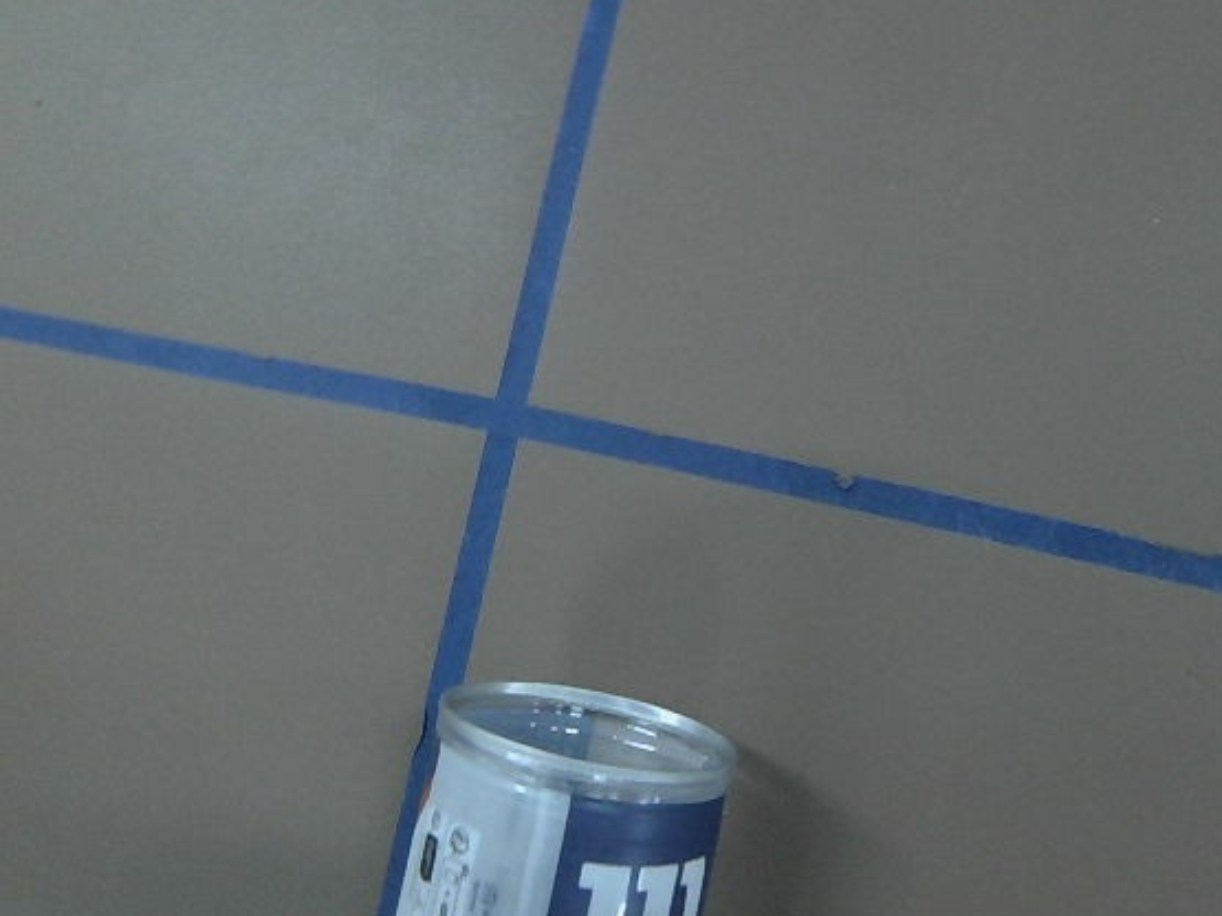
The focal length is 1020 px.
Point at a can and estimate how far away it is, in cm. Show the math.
Location: (564, 837)
Opposite edges: (421, 812), (710, 873)
Apparent size = sqrt((710 - 421)^2 + (873 - 812)^2) = 295 px
True size ≈ 6.9 cm
Depth = focal length * true size / apparent size = 1020 * 6.9 / 295 = 23.9 cm
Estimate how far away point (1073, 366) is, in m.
0.29
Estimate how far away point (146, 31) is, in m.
0.34
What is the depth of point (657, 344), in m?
0.31
